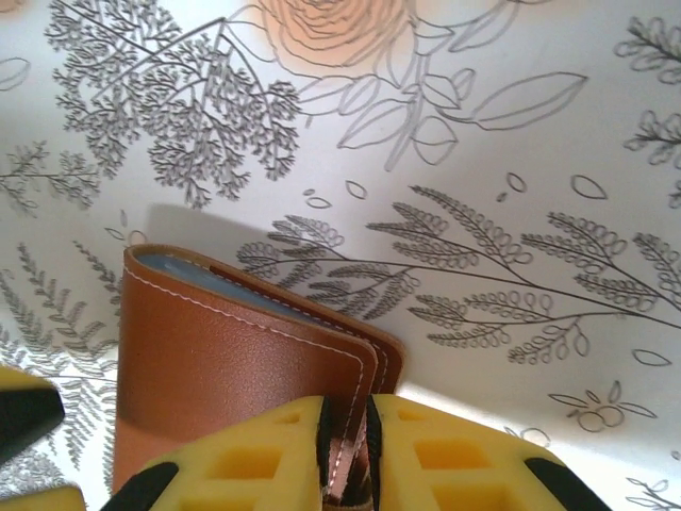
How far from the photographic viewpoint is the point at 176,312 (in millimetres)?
100

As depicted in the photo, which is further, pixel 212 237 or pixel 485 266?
pixel 212 237

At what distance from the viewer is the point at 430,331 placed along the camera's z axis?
0.10m

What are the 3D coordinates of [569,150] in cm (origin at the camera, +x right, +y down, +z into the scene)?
(4.4, -2.0, 8.0)

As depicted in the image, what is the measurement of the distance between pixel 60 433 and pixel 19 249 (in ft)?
0.25

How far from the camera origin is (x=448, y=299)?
0.10 meters

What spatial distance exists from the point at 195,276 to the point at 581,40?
100mm

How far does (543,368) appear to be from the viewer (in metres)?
0.09

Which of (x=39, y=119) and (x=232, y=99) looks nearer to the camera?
(x=232, y=99)

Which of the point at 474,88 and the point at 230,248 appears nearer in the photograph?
the point at 474,88

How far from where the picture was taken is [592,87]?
0.250 ft

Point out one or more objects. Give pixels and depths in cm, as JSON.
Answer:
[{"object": "small brown leather card holder", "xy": [234, 362], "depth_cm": 9.8}]

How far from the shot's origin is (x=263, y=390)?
0.319ft

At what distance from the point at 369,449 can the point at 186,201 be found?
0.262 ft

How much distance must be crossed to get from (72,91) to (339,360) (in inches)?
4.37

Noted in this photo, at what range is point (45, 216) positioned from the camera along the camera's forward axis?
0.14 metres

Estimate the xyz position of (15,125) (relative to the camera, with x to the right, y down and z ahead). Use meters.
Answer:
(-0.106, -0.042, 0.133)

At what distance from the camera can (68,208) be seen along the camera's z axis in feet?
0.44
